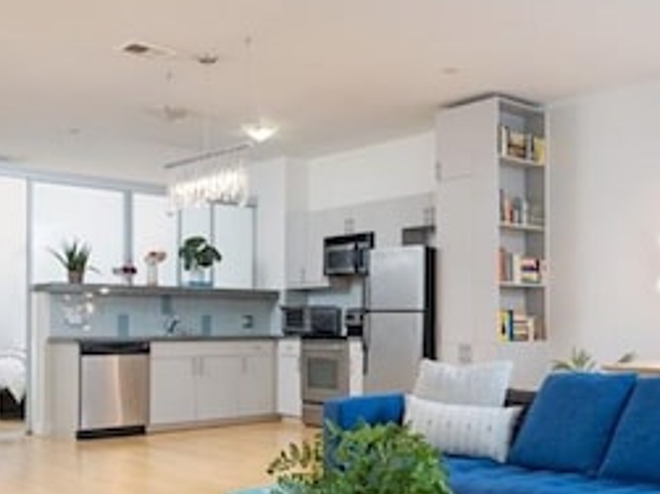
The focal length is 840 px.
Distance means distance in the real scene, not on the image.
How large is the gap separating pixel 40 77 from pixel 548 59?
3.47 m

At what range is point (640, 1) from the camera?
4.42m

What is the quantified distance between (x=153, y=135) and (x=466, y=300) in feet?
11.0

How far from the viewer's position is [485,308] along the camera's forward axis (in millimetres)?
6176

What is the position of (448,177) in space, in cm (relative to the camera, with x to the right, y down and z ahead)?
(94, -53, 655)

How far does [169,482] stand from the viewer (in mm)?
5408

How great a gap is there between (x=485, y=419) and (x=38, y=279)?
6919 mm

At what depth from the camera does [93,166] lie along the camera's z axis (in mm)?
9434

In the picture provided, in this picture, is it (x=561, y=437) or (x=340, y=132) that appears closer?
(x=561, y=437)

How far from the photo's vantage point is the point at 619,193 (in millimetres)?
5917

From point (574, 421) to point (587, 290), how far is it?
3.08 metres

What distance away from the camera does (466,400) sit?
362cm

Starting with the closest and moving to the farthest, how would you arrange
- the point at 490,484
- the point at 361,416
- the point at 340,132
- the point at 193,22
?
the point at 490,484 → the point at 361,416 → the point at 193,22 → the point at 340,132

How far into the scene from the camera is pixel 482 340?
20.3 ft

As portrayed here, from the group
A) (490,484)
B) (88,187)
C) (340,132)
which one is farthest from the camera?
(88,187)

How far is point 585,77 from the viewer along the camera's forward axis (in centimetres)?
580

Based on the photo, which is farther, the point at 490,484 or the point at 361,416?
the point at 361,416

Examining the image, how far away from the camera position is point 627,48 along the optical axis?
5170mm

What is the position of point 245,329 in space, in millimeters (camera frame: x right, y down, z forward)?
(-878, 939, 9585)

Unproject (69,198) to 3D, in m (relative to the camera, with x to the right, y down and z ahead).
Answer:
(-2.70, -0.48, 9.82)

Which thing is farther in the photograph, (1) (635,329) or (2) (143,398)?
(2) (143,398)

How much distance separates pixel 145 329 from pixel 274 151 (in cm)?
227

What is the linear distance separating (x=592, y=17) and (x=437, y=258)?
2477mm
